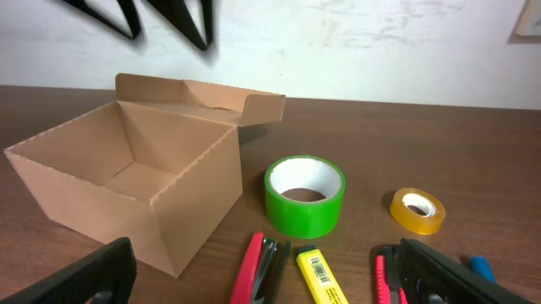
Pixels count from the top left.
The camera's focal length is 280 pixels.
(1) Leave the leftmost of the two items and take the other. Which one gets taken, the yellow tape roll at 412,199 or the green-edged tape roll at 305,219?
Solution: the yellow tape roll
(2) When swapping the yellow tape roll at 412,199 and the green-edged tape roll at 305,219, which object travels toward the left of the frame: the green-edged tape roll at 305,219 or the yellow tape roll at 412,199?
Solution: the yellow tape roll
